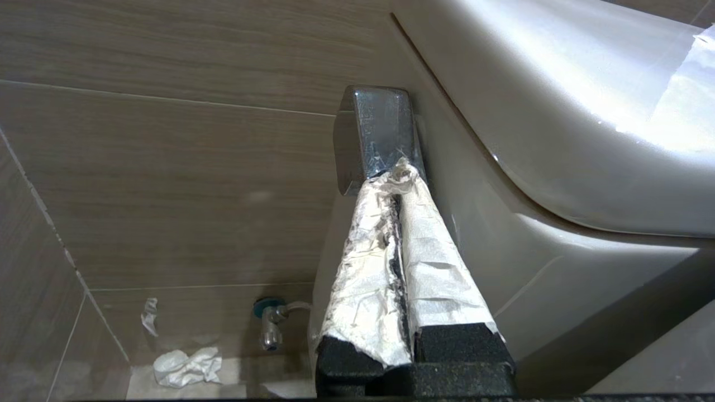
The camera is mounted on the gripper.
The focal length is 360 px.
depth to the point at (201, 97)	0.377 m.
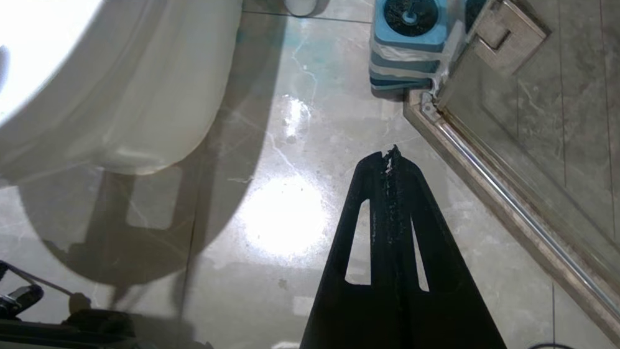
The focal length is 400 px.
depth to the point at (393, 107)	0.670 m.
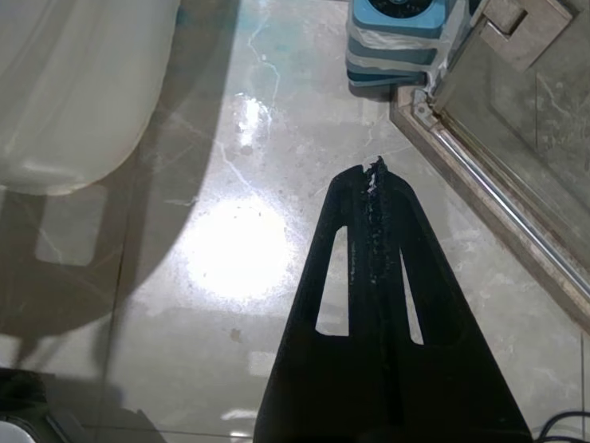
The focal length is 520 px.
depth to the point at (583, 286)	0.528 m.
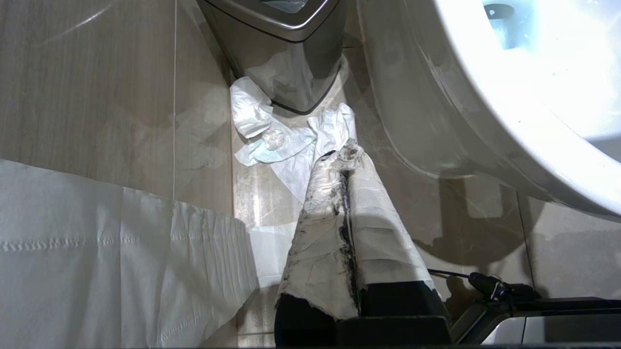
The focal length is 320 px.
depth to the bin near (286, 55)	0.480 m.
